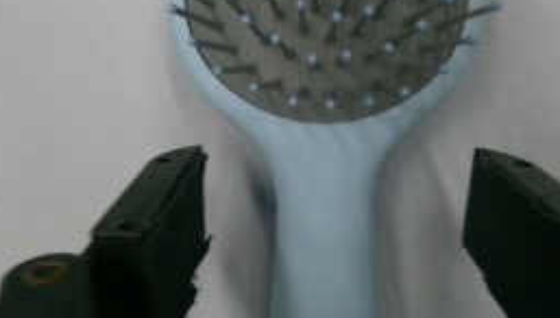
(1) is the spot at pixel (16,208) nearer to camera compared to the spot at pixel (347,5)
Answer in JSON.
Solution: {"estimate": false}
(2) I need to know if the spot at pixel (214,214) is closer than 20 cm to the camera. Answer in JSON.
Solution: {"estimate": true}
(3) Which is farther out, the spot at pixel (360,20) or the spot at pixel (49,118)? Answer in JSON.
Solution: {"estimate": "spot at pixel (49,118)"}
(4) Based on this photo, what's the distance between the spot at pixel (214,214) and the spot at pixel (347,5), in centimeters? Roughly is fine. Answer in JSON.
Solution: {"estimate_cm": 6}
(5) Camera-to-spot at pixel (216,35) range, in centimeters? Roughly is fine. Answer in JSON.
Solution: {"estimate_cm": 9}
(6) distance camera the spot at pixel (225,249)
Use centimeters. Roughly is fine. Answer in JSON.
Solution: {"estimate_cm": 12}
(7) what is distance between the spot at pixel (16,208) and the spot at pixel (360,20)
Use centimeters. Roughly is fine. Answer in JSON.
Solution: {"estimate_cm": 10}
